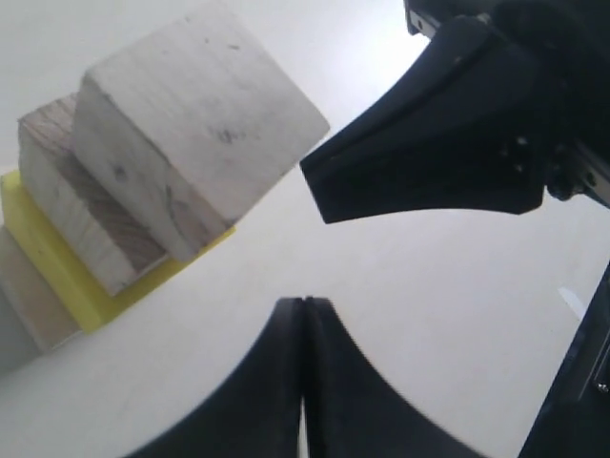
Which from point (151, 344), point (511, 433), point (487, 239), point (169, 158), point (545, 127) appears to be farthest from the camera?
point (487, 239)

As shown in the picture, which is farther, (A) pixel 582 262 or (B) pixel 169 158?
(A) pixel 582 262

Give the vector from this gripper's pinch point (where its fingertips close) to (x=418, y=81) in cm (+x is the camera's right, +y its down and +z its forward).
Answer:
(3.2, -6.9, 1.9)

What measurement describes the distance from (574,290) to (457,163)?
1.503 ft

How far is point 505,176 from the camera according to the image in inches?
5.66

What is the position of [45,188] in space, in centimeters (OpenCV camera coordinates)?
(-7.4, -0.5, 13.6)

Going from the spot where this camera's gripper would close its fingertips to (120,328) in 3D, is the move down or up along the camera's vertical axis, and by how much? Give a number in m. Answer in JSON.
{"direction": "down", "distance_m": 0.042}

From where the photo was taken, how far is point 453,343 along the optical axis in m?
0.410

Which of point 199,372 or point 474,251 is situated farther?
point 474,251

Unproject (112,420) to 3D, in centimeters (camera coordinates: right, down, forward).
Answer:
(-10.9, 12.2, 27.2)

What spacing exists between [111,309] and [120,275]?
3.4cm

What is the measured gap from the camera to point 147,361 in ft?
0.950

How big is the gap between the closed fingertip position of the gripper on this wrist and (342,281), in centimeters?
25.8

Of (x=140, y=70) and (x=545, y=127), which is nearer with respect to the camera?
(x=140, y=70)

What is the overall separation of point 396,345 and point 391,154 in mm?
279

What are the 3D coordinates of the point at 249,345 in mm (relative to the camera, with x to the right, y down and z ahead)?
(-37, 95, 323)

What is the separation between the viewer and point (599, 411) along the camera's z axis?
43.5 cm

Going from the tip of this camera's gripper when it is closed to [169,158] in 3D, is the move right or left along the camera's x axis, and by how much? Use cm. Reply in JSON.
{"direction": "left", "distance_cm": 2.7}

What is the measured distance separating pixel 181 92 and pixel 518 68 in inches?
3.51

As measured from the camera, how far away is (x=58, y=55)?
319 mm

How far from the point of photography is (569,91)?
0.124m

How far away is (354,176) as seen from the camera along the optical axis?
145 millimetres

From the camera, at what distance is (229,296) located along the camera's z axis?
0.326 metres

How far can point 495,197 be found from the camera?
15.1cm

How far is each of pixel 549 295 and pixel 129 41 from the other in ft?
1.512

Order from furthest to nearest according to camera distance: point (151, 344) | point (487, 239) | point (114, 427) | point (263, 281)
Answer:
point (487, 239) → point (263, 281) → point (151, 344) → point (114, 427)

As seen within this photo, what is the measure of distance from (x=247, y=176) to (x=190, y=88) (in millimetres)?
21
